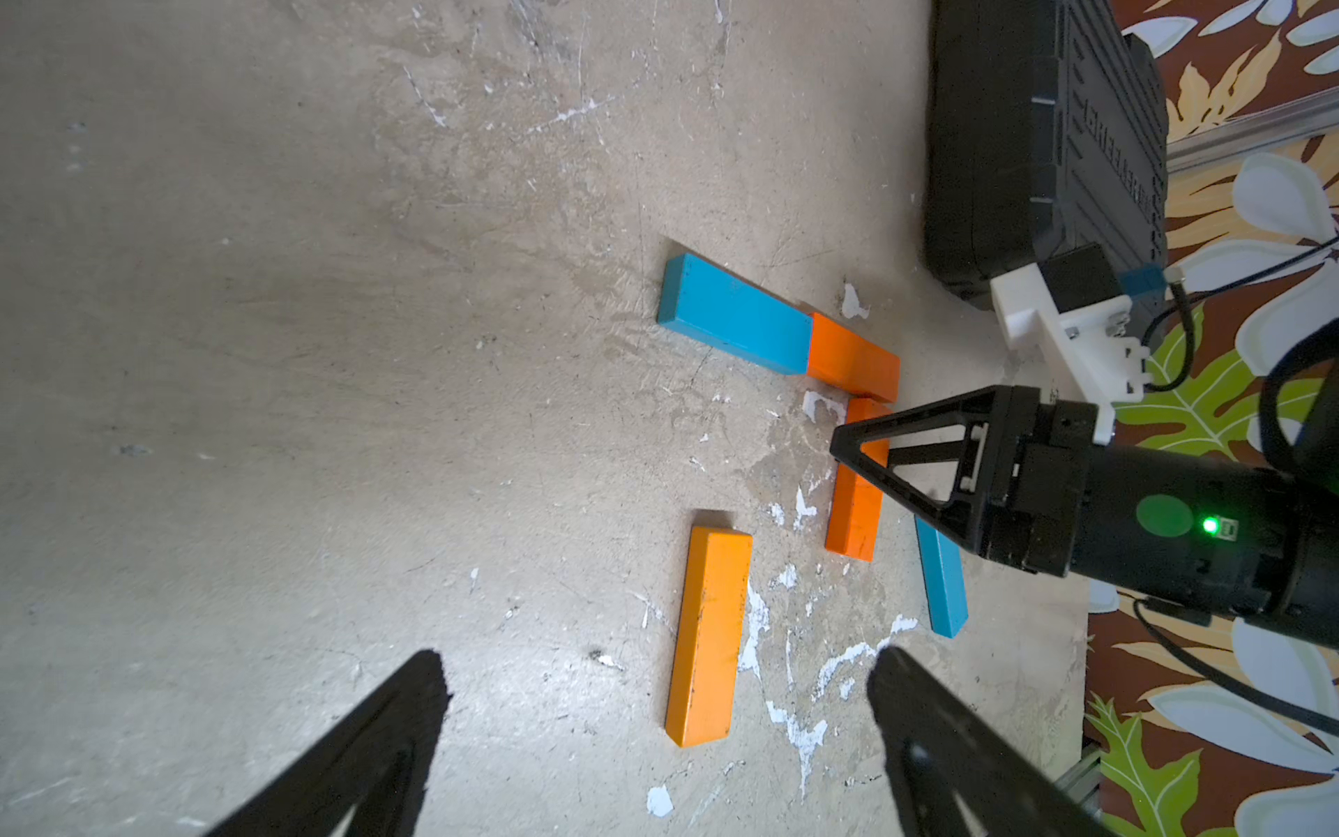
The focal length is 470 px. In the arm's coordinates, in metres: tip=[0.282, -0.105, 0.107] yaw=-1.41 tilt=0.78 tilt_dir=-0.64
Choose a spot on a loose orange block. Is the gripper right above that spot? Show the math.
Loose orange block: at (710, 637)
Going straight down, the gripper lands at: (512, 566)
Error right in the image ≈ 0.086 m
Error up in the image ≈ -0.040 m
Image right, in the arm's axes = (cos(yaw), sin(yaw)) = (cos(-1.41), sin(-1.41)) = (0.160, -0.987)
Image up, in the arm's axes = (-sin(yaw), cos(yaw)) = (0.987, 0.160)
Move = error right × image right + error up × image up = 0.086 × (0.160, -0.987) + (-0.040) × (0.987, 0.160) = (-0.026, -0.091) m
New position = tip + move = (0.282, -0.105) + (-0.026, -0.091) = (0.256, -0.196) m
Distance to move = √((-0.026)² + (-0.091)²) = 0.095 m
Lined up (within 0.02 m)? 0.095 ≥ 0.02, so no
